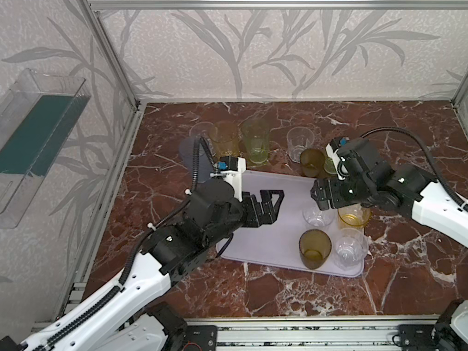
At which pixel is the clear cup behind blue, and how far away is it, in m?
(209, 130), 1.050 m
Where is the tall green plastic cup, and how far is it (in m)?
(258, 154), 1.014 m
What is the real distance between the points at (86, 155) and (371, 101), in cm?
95.1
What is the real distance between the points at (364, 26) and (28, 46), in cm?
89.4
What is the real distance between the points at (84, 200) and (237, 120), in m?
0.52
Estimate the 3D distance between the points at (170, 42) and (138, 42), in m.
0.10
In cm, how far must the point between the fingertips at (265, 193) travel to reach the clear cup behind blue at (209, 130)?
37.0
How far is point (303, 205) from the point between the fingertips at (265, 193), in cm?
15.7
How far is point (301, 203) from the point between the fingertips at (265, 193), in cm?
15.7
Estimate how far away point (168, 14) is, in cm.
101.8
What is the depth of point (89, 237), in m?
0.96
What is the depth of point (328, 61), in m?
1.17
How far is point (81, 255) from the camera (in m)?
0.93
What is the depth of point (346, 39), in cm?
109.5
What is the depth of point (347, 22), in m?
1.05
